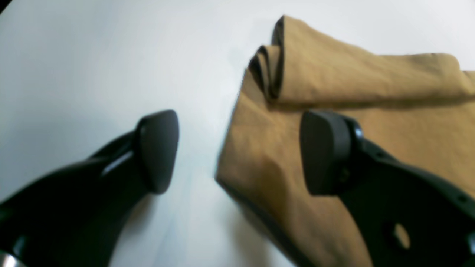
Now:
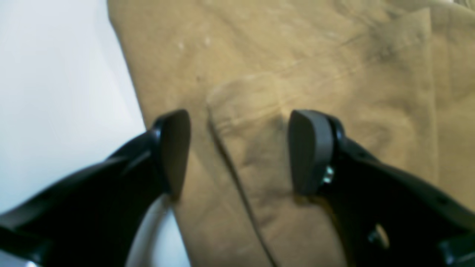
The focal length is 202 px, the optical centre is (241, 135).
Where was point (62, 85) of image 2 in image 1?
[336, 32]
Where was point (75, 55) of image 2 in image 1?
[342, 18]
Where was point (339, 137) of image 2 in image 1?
on the gripper
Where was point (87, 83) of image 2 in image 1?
[350, 37]
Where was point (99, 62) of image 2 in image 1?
[357, 27]
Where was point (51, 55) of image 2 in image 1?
[327, 12]
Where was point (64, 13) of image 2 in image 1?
out of view
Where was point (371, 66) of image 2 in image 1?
out of view
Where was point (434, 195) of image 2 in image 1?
on the gripper
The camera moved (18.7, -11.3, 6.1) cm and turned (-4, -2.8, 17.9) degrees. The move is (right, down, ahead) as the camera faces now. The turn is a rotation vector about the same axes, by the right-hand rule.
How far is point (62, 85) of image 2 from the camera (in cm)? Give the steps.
In image 1: (336, 32)
Lens distortion: small
Corrected for the turn = (336, 32) rotated by (4, 2.8, -17.9) degrees = (311, -17)
Disparity in x = 311 - 62 = 249 px
Pixels from centre = 311 - 241 = 70 px
Depth = (focal length * move right - pixels from centre * move ahead) / disparity = (202 * 18.7 - 70 * 6.1) / 249 = (3777.4 - 427) / 249 = 3350.4 / 249 = 13.5 cm
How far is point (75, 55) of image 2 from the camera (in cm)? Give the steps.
In image 1: (342, 18)
Lens distortion: small
Corrected for the turn = (342, 18) rotated by (4, 2.8, -17.9) degrees = (313, -34)
Disparity in x = 313 - 75 = 238 px
Pixels from centre = 313 - 241 = 72 px
Depth = (focal length * move right - pixels from centre * move ahead) / disparity = (202 * 18.7 - 72 * 6.1) / 238 = (3777.4 - 439.2) / 238 = 3338.2 / 238 = 14.0 cm
